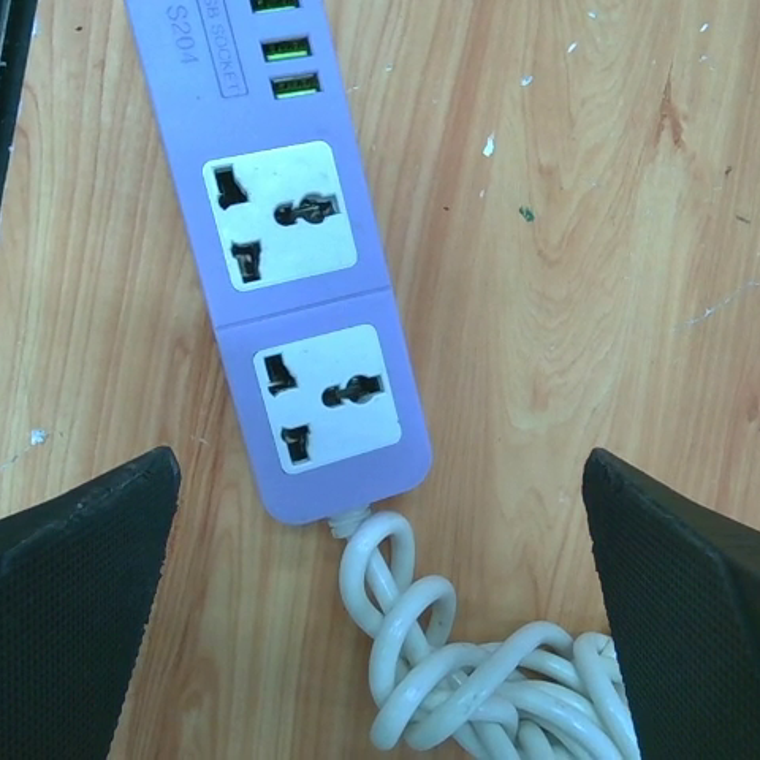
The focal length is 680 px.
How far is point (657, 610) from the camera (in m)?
0.10
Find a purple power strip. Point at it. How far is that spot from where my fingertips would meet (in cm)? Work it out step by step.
Where the fingertips would meet: pixel (378, 465), depth ~ 14.9 cm
Purple power strip: pixel (236, 62), depth ~ 17.2 cm
Forward = object depth - fingertip depth = 17.2 - 14.9 = 2.3 cm
Right of the fingertips ~ -3.7 cm
Down from the fingertips ~ -9.9 cm
Distance = sqrt(forward**2 + right**2 + down**2) = sqrt(2.3**2 + (-3.7)**2 + (-9.9)**2) = 10.8 cm
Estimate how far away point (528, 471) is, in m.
0.23
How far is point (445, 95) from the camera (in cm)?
21.9
